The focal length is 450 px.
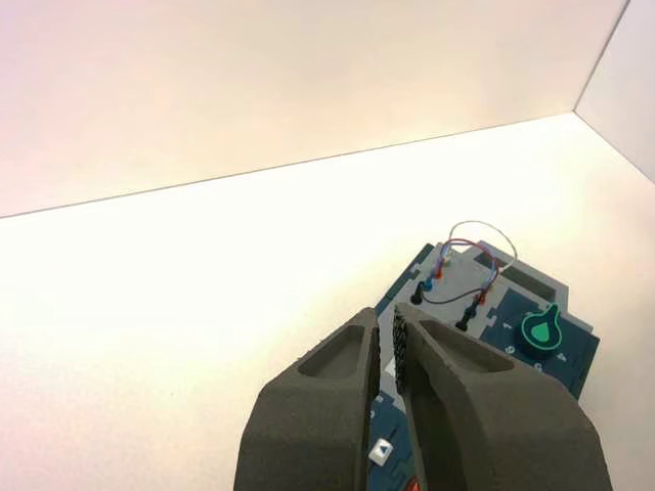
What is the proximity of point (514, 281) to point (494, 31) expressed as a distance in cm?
44.5

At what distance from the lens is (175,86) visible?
609 mm

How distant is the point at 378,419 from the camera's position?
15.87 inches

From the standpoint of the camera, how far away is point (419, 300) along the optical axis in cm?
48.6

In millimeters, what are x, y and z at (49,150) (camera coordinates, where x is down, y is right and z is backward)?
(-128, -372, -619)

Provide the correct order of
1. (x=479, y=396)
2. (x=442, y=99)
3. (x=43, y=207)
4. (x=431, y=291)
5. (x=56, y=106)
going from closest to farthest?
1. (x=479, y=396)
2. (x=431, y=291)
3. (x=56, y=106)
4. (x=43, y=207)
5. (x=442, y=99)

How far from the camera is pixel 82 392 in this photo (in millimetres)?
509

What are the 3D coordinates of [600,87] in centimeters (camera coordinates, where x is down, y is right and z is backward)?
(-31.9, 54.9, -85.2)

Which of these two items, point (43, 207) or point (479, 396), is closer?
point (479, 396)

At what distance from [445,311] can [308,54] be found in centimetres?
41.0

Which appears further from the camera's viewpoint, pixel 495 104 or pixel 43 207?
pixel 495 104

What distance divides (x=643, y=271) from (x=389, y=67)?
0.504 meters

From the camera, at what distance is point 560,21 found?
0.736m

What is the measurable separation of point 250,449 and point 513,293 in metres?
0.483

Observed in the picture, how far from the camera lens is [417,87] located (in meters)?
0.742

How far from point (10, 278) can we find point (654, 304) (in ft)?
2.907

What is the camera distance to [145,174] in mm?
695

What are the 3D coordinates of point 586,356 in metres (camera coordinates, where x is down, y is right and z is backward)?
(0.117, 0.273, -0.446)

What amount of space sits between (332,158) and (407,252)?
0.796ft

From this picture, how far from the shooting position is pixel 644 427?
1.606 feet

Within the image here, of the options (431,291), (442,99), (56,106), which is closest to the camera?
(431,291)

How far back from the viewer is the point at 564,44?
2.545 ft

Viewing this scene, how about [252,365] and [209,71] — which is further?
[209,71]
